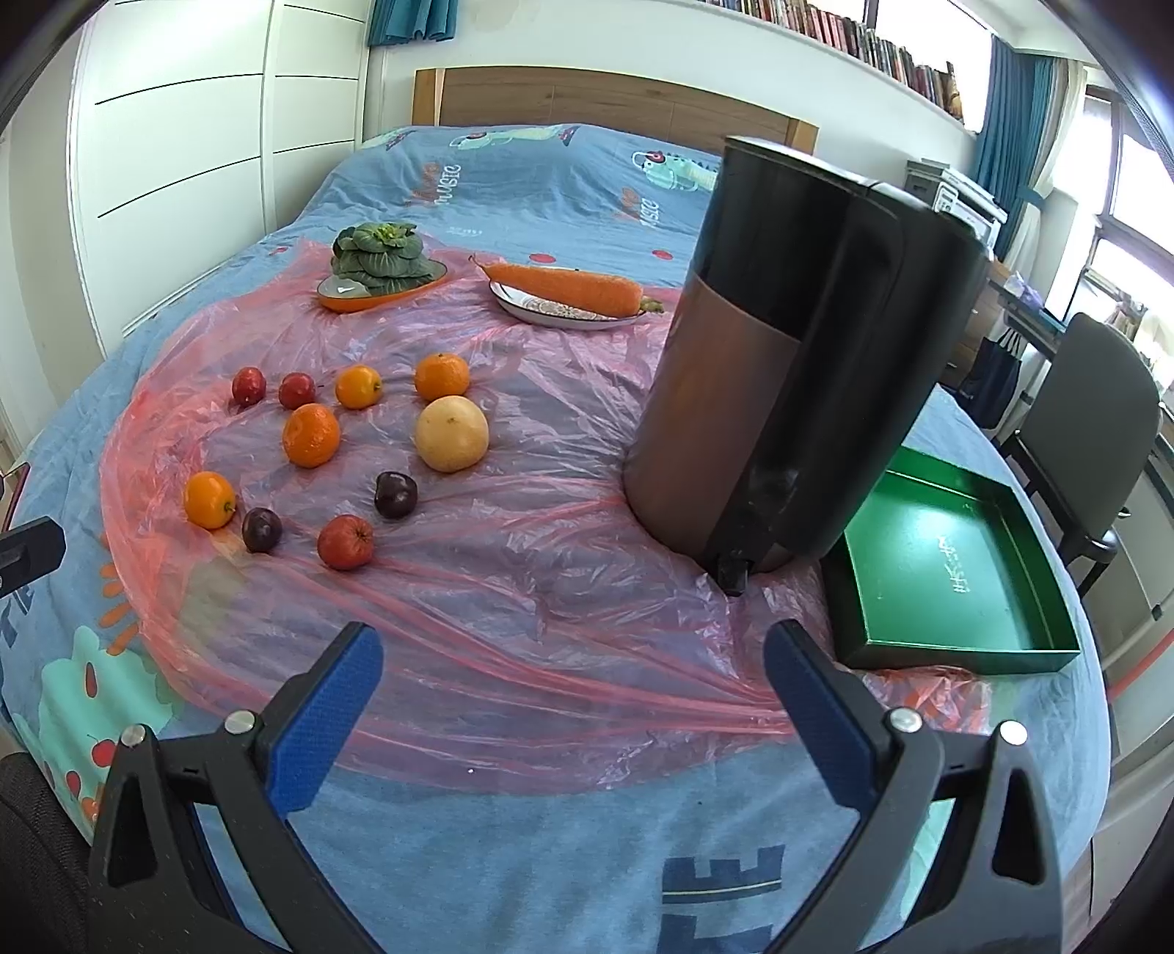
Is pulling the red apple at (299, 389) to the right in the photo a way to move it away from the carrot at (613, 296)? no
Which would be the incorrect pick if the instruction was 'take the one on the left in this view', the small red fruit at (348, 538) or the carrot? the carrot
After exchanging the two side halves of this picture, would the right half contain the red apple? yes
Rotate this image 180 degrees: would the small red fruit at (348, 538) then appear higher than the red apple? yes
Would the green tray at (939, 571) be on the left or right hand side of a person looking over the camera's shoulder? right
If you cropped rows off the top of the photo one at a time, which of the carrot or the small red fruit at (348, 538) would disappear first? the carrot
